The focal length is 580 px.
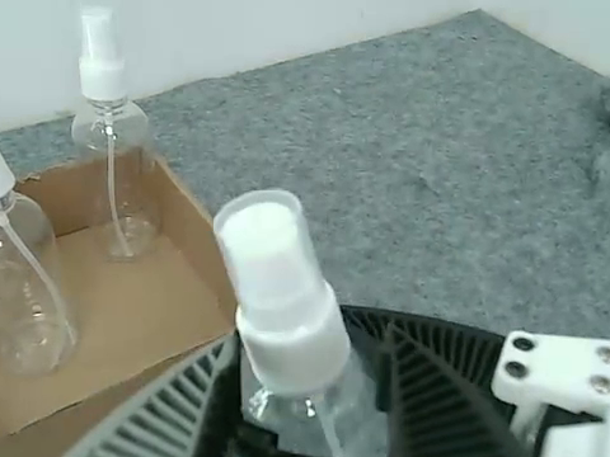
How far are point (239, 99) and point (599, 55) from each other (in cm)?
44.1

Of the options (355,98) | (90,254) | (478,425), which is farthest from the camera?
(355,98)

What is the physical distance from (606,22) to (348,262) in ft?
1.577

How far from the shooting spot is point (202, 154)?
0.510 m

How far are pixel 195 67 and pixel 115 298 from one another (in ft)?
1.036

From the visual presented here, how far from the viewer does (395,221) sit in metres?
0.476

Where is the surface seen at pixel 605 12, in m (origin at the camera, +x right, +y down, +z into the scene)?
(0.348, -0.250, 0.687)

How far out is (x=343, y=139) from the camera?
544 millimetres

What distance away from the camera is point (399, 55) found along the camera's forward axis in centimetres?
63.8

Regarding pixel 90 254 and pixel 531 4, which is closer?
pixel 90 254

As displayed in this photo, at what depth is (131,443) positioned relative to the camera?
0.289 feet

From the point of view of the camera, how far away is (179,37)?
58.5cm

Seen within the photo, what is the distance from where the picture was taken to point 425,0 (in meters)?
0.732

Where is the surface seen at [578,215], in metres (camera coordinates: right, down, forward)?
(0.232, -0.011, 0.498)

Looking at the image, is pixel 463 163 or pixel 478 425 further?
pixel 463 163

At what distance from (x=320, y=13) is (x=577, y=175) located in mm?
327

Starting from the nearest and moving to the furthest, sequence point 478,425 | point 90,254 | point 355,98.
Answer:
point 478,425 < point 90,254 < point 355,98

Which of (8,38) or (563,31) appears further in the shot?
(563,31)

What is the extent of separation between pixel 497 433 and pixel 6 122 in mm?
554

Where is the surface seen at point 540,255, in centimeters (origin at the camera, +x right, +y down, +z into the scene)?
(18.7, 2.2, 46.3)

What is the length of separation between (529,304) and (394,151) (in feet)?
0.609

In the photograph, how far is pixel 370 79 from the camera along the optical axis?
608 millimetres

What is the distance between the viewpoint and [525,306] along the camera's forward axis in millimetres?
427
